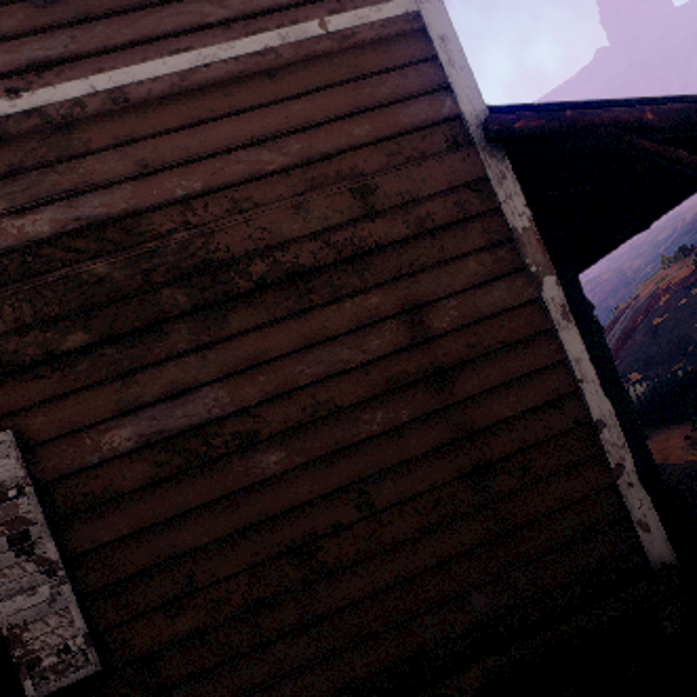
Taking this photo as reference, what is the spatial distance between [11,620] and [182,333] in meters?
1.74

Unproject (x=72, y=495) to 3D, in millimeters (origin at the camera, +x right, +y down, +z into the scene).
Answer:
(-1492, 819, 3806)

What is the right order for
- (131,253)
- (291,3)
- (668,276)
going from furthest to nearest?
(668,276) → (291,3) → (131,253)

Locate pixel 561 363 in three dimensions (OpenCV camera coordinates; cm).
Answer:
(137, 10, 423)

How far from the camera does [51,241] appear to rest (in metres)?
4.08

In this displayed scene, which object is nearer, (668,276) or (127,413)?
(127,413)

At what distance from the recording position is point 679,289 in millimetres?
20848

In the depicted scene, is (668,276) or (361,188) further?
(668,276)

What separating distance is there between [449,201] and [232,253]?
1.40m

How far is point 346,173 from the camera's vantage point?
4.34 meters

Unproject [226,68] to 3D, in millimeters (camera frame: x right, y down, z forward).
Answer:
(-726, -1699, 4378)

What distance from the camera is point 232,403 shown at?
398cm

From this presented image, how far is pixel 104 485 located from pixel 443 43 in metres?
3.46

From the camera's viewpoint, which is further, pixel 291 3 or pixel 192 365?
pixel 291 3

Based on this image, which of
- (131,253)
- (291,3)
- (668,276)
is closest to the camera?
(131,253)

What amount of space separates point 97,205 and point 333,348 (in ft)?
5.18

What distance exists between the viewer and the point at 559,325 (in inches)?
167

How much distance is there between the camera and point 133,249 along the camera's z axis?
4.12 meters

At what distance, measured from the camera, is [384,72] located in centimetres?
449

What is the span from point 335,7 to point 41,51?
1.79 meters

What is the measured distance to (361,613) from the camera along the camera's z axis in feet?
12.5

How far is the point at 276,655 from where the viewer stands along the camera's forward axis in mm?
3730

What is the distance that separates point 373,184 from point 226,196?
35.5 inches
